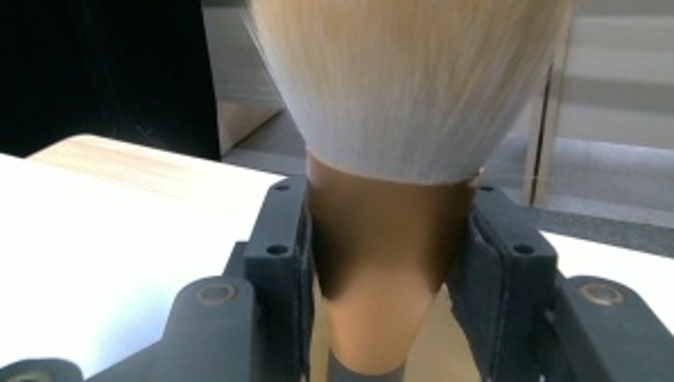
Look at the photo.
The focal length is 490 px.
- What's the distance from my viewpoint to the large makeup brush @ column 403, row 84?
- 7 centimeters
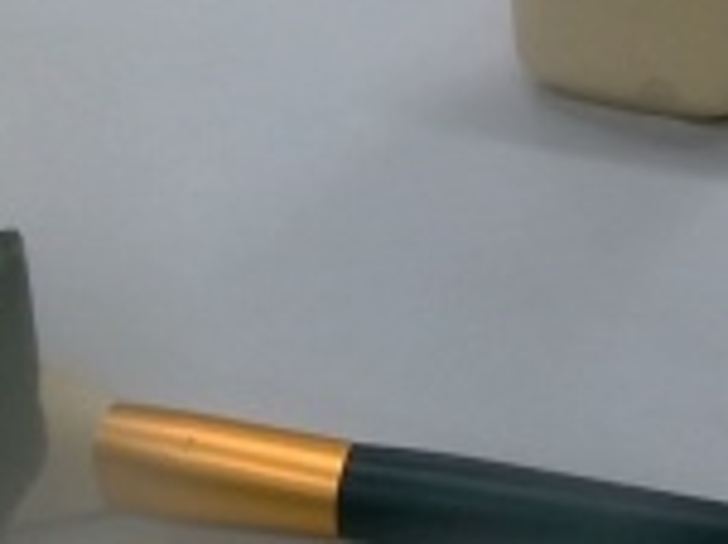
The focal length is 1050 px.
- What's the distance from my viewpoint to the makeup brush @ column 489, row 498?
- 18 centimeters
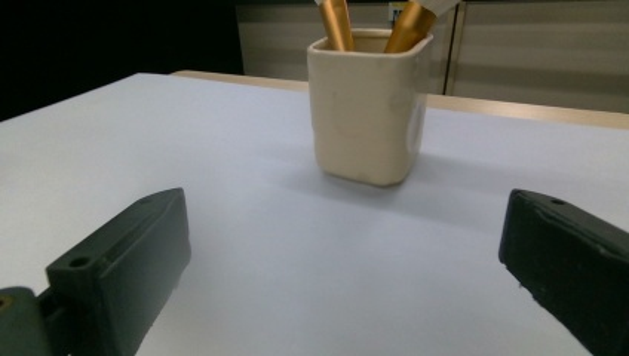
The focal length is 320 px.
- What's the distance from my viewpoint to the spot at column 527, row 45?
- 119 centimeters
